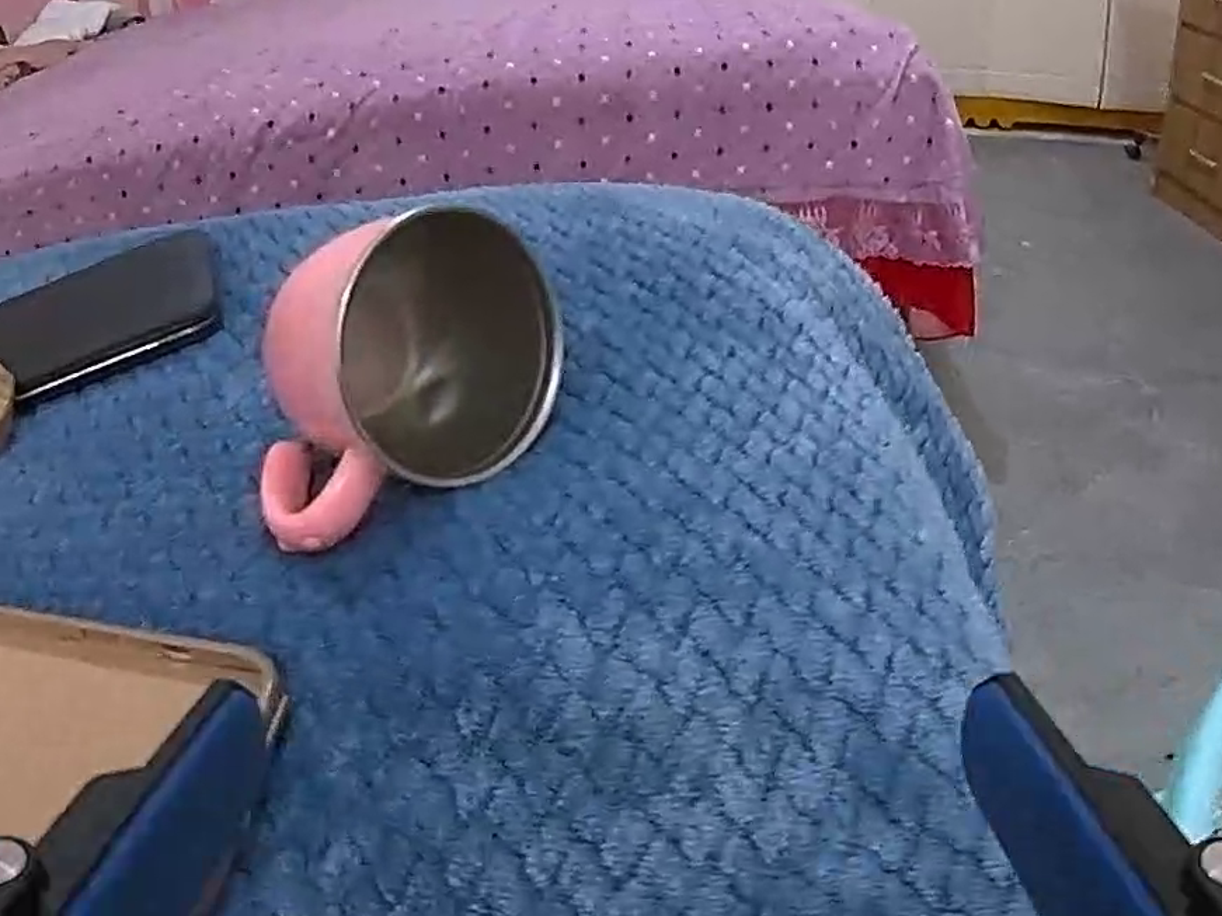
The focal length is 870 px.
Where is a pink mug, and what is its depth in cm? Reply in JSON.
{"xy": [414, 348], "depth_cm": 28.5}
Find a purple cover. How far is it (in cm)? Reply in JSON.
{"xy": [633, 62], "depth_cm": 88.0}
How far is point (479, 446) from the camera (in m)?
0.258
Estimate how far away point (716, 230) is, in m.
0.363
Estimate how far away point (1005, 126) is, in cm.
229.7
